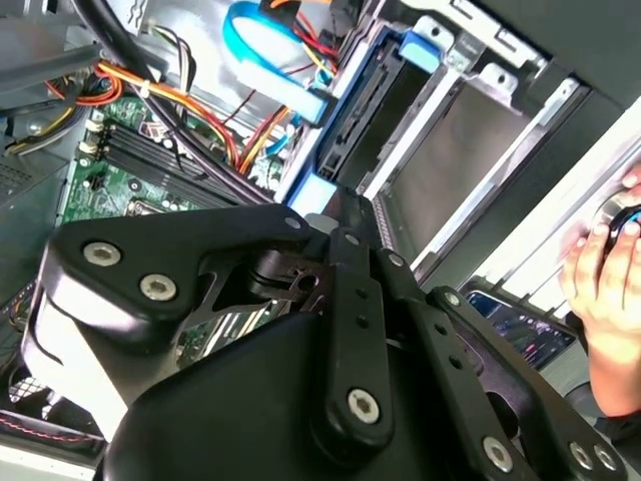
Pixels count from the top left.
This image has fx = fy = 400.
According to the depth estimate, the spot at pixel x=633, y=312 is 0.362 meters from the camera.
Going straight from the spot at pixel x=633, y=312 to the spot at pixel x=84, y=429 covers 0.482 meters.
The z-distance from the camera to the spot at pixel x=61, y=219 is 0.377 meters.
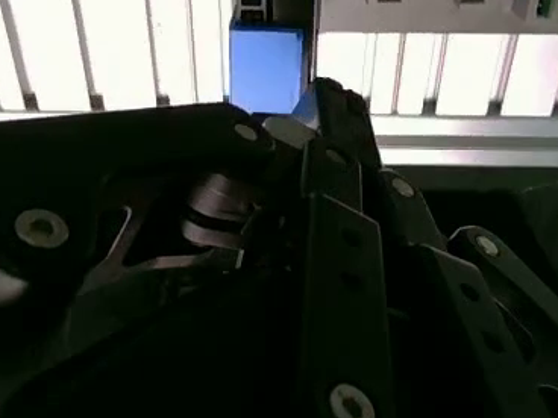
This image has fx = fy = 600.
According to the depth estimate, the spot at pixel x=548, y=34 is 0.317 meters from the camera.
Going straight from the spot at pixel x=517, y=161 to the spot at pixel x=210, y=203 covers 0.315 meters.
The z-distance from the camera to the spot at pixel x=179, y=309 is 0.079 meters.
